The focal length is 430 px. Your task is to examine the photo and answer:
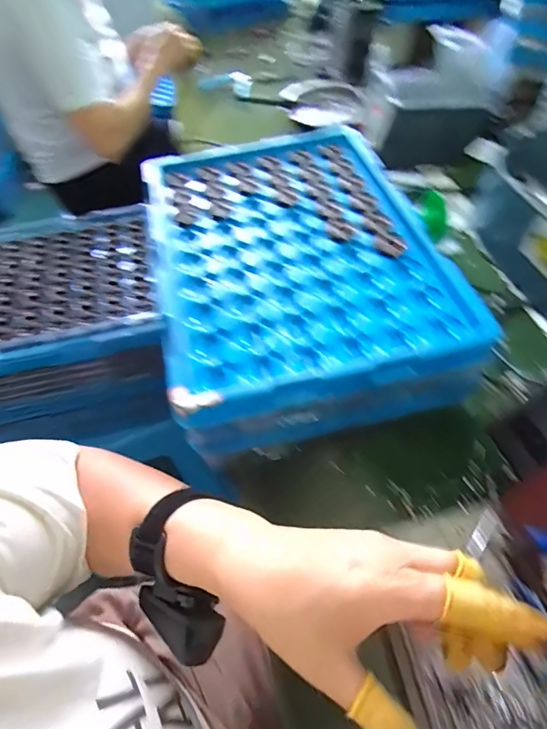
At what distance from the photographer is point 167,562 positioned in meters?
0.267

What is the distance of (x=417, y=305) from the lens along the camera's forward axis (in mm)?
398

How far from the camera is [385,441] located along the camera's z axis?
0.404 metres

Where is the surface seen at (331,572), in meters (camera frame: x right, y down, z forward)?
(0.028, 0.102, 0.213)

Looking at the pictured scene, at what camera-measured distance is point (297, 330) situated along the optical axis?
388 mm

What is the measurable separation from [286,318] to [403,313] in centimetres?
10.6

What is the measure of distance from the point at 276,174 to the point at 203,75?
54.1cm

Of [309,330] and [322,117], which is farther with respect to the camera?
[322,117]

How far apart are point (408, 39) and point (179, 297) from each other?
2.764ft

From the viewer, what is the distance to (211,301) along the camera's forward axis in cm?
41.2

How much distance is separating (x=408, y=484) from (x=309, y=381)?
150 millimetres

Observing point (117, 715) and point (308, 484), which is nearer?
point (117, 715)

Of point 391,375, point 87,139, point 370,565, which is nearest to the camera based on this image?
point 370,565

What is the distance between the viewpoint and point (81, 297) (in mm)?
624

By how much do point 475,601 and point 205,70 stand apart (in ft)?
3.352

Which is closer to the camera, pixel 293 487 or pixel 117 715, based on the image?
pixel 117 715

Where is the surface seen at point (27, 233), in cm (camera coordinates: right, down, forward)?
(-40.3, -21.4, 71.1)

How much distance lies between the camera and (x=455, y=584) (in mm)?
202

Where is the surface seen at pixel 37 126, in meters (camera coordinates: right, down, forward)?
(-0.467, -0.471, 0.860)

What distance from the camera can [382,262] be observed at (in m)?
0.436

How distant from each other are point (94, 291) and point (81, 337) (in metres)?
0.084

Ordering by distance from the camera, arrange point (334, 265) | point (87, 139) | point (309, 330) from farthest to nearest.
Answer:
point (87, 139) → point (334, 265) → point (309, 330)

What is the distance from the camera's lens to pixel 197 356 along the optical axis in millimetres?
370
